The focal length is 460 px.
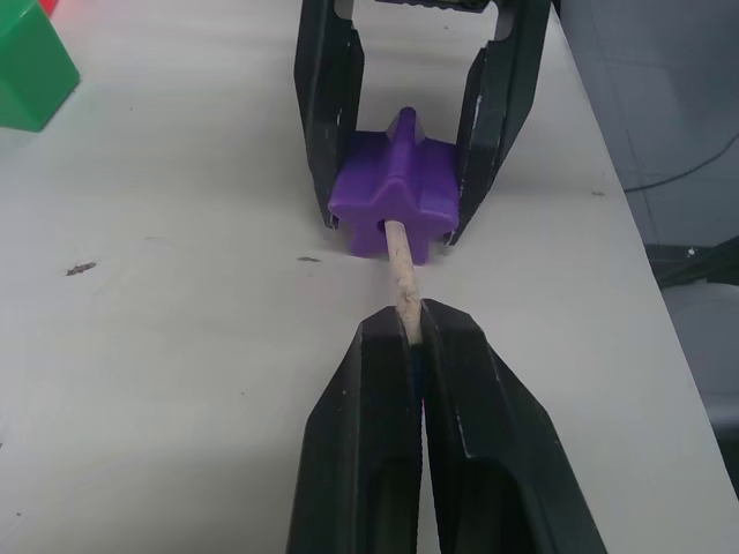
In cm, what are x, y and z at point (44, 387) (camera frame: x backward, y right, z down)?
(-10.9, -8.0, 2.7)

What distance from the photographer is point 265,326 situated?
0.119m

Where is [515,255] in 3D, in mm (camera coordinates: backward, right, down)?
(-136, 44, -6)

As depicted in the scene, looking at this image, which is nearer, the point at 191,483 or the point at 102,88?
the point at 191,483

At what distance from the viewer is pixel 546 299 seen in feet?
0.422

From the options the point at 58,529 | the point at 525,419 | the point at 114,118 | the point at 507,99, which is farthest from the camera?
the point at 114,118

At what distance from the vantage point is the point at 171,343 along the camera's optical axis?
11.5cm

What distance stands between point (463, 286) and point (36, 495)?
0.114 m

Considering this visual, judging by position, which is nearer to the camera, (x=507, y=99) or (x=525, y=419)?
(x=525, y=419)

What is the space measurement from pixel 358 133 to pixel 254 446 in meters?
0.088

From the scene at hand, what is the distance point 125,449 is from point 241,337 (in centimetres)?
3.6

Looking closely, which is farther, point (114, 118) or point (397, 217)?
point (114, 118)

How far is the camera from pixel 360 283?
12.7 cm

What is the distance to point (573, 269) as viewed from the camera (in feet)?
0.442

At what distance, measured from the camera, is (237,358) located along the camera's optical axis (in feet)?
0.373

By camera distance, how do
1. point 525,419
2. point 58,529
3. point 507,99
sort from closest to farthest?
point 525,419 < point 58,529 < point 507,99

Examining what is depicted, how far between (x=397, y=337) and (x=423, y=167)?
62 mm

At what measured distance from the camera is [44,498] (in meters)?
0.096

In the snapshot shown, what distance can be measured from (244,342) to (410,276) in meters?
0.047

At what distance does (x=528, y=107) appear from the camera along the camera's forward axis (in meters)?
0.115

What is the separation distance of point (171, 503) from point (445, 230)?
0.090 metres

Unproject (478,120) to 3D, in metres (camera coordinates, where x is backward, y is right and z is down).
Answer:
(-0.114, 0.028, -0.040)

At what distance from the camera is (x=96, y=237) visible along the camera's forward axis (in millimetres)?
132
